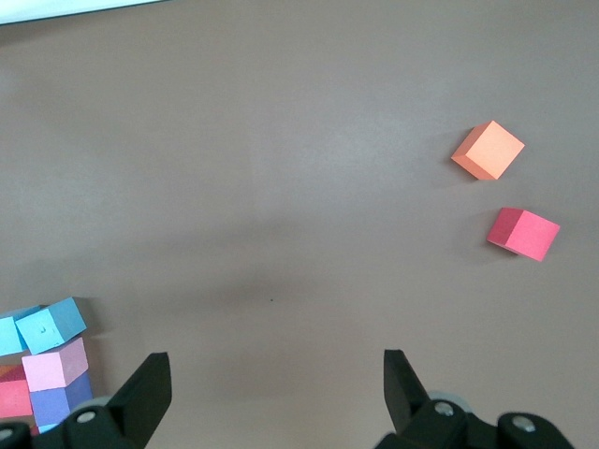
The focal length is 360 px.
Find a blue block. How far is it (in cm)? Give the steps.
Position in the image: (47, 329)
Opposite edges: (44, 309), (59, 344)
Apparent size = √((59 − 44)² + (344 − 309)²) = 38 px
True size ≈ 6.1 cm
Distance from the camera = focal length × true size ÷ apparent size = 360 × 6.1 ÷ 38 = 57.8 cm
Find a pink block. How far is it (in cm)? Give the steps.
Position in the image: (518, 231)
Opposite edges: (515, 251), (532, 213)
Apparent size = √((532 − 515)² + (251 − 213)²) = 42 px
True size ≈ 6.2 cm
Distance from the camera = focal length × true size ÷ apparent size = 360 × 6.2 ÷ 42 = 53.1 cm
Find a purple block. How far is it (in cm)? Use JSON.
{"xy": [52, 404], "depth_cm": 58.3}
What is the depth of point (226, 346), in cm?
62.9
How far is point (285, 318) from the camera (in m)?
0.621
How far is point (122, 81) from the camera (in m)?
0.583
